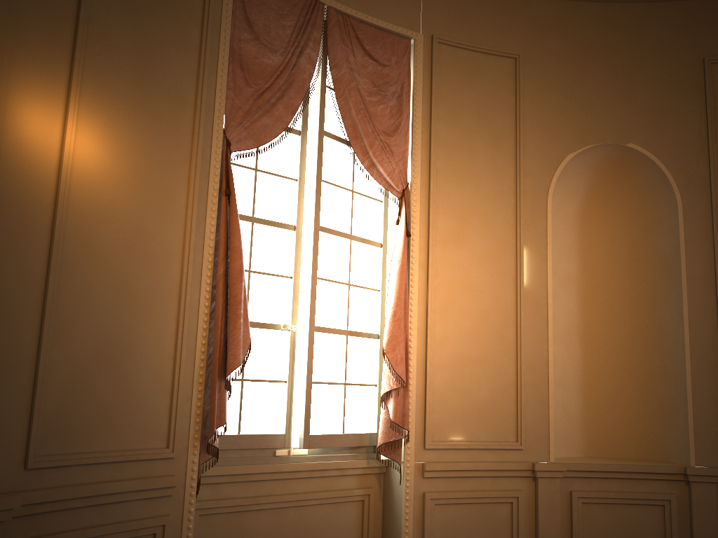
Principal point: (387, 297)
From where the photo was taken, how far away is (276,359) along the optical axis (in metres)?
3.68

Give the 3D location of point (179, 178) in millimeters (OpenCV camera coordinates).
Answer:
(-1042, -599, 3116)

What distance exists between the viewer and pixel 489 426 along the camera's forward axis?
4.06 m

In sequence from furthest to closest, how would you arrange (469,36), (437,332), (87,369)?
(469,36), (437,332), (87,369)

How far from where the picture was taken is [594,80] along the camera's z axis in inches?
180

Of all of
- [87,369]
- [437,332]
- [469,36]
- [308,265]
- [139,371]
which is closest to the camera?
[87,369]

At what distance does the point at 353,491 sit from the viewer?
12.7 ft

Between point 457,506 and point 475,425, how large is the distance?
1.69ft

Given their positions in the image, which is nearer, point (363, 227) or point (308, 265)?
point (308, 265)

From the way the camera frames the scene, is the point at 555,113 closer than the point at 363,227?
No

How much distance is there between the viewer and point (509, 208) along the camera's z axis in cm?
434

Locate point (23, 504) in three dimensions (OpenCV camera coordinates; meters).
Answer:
(-1.38, 0.78, 2.36)

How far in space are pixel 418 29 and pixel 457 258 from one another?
1.62 metres

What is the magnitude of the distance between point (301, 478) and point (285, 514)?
0.22 metres

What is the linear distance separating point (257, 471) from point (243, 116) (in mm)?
1972

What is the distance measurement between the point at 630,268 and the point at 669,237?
1.23 ft

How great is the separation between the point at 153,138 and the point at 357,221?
1443mm

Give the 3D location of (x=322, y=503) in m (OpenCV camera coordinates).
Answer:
(-0.39, 1.24, 3.74)

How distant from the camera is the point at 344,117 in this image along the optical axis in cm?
394

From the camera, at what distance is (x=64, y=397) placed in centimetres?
257

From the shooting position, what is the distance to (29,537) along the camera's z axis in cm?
241

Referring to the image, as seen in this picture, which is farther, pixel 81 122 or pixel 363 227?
pixel 363 227

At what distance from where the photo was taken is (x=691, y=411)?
4165mm
